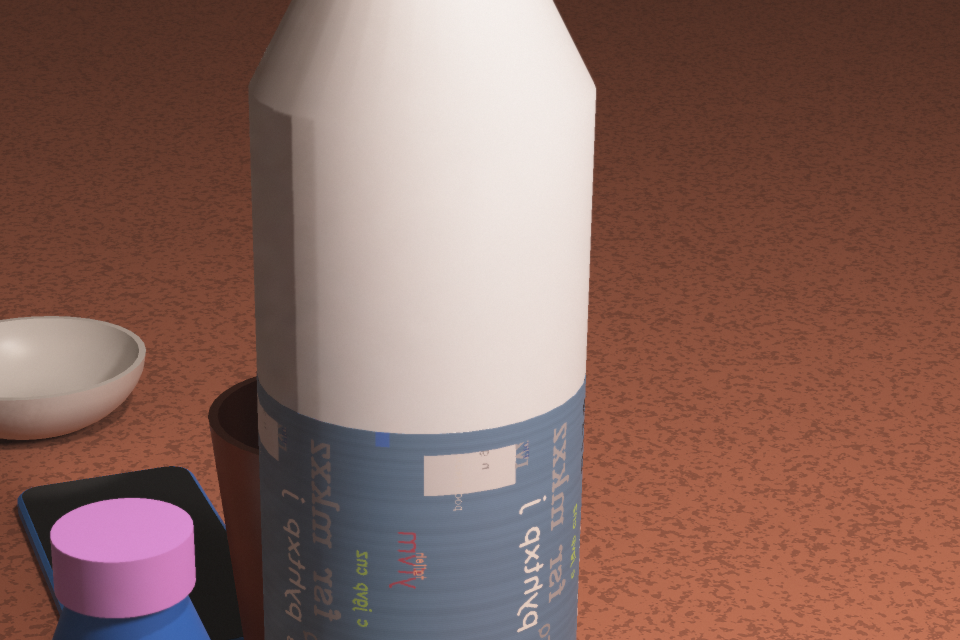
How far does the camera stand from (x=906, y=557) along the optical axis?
0.736m

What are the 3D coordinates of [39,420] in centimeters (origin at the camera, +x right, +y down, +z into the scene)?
(-18.8, 4.3, 80.0)

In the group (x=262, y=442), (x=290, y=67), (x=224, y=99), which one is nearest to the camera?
(x=290, y=67)

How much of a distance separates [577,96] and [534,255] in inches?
1.59

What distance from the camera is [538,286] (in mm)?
461

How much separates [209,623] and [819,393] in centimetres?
35.1

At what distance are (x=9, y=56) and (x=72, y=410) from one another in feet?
2.636

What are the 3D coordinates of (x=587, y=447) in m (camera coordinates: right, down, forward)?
(0.048, 0.056, 0.829)

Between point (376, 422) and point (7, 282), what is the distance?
0.607 m

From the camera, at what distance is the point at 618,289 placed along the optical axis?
1.024 meters

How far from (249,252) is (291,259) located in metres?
0.622

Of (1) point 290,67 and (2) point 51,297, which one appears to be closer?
(1) point 290,67

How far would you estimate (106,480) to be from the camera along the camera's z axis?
772mm

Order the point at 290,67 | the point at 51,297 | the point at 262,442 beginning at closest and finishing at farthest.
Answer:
1. the point at 290,67
2. the point at 262,442
3. the point at 51,297

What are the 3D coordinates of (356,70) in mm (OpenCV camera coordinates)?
(-29, -58, 439)

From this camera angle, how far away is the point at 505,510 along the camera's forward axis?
47.6 centimetres

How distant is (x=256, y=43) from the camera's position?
159.5 cm

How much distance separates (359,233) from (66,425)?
39.9cm

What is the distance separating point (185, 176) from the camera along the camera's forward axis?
1.217m

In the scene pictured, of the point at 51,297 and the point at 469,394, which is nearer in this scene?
the point at 469,394

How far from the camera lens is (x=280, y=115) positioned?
1.474 feet

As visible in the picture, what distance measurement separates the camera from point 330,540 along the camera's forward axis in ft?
1.571

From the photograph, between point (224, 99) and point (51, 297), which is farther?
point (224, 99)
